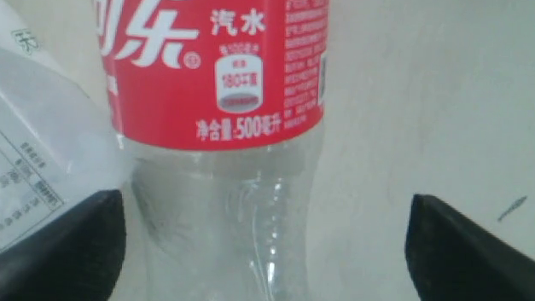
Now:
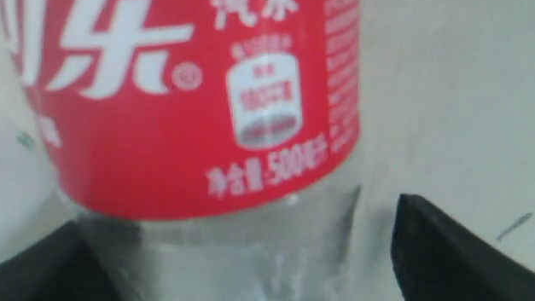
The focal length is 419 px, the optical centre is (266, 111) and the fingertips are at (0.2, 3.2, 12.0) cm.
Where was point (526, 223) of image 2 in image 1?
[523, 205]
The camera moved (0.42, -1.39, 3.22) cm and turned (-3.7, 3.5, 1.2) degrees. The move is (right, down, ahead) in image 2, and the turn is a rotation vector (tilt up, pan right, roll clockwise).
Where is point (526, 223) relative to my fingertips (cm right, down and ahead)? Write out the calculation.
Match in image 1: (523, 205)
Lens distortion: small
Corrected for the turn = (523, 205) rotated by (3.7, -3.5, -1.2) degrees = (488, 169)
Parallax in y = 169 - 223 = -54 px
Pixels from centre = 169 - 111 = 58 px
Depth = (focal length * move down - pixels from centre * move ahead) / parallax = (419 * (-1.39) - 58 * 3.22) / (-54) = (-582.41 - 186.76) / (-54) = -769.17 / (-54) = 14.2 cm
Right of the camera = (x - centre x) * depth / focal length = (526 - 266) * 14.2 / 419 = 8.8 cm
Down from the camera = (y - centre y) * depth / focal length = (223 - 111) * 14.2 / 419 = 3.8 cm
Offset = (right, down, depth) - fingertips = (8.8, 3.8, 14.2) - (0.2, 3.2, 12.0) = (8.6, 0.6, 2.2) cm
Between the fingers? no
